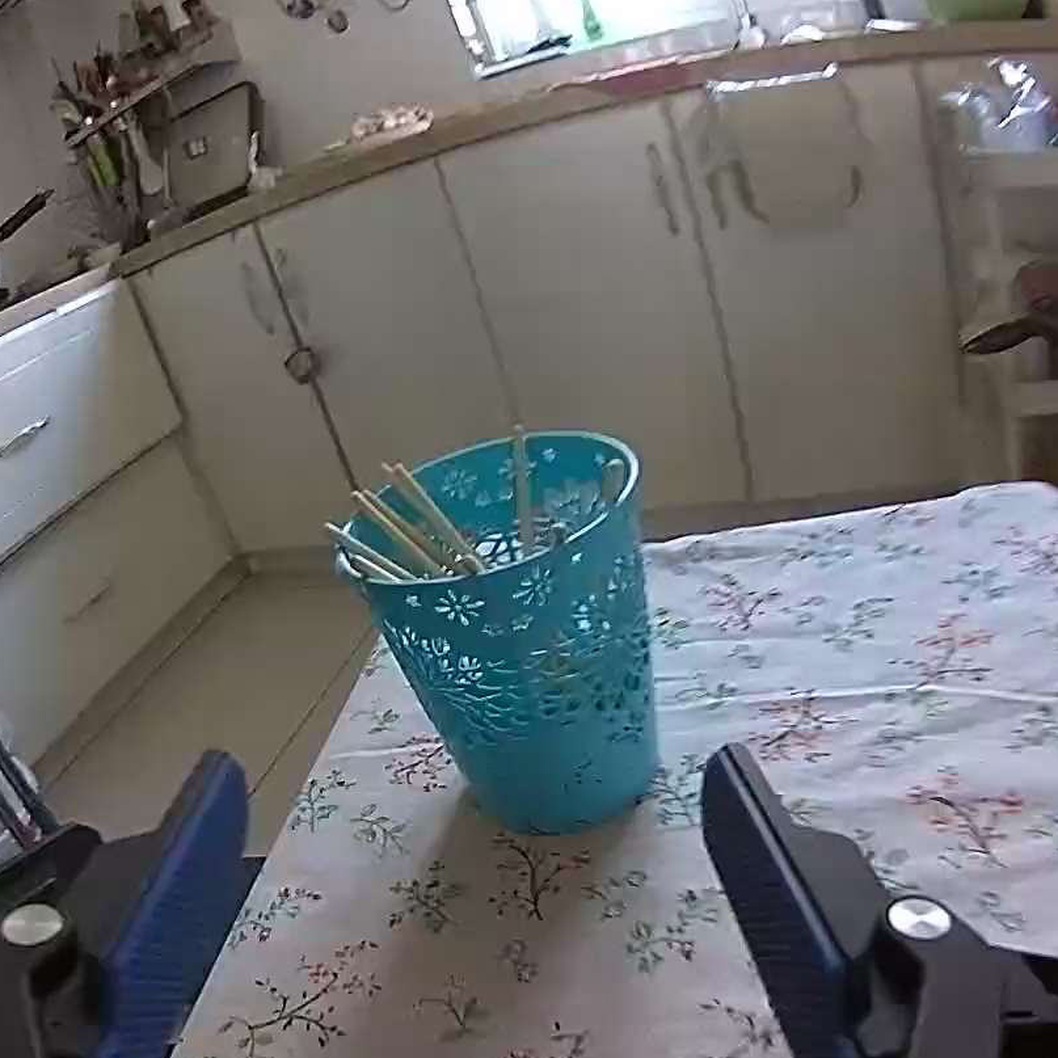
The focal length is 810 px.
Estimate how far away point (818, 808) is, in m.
0.331
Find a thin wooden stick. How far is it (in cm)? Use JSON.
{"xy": [421, 496], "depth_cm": 38.3}
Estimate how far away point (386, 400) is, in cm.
141.6
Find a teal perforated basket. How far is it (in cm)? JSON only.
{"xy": [523, 662], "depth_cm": 31.2}
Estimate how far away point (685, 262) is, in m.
1.105
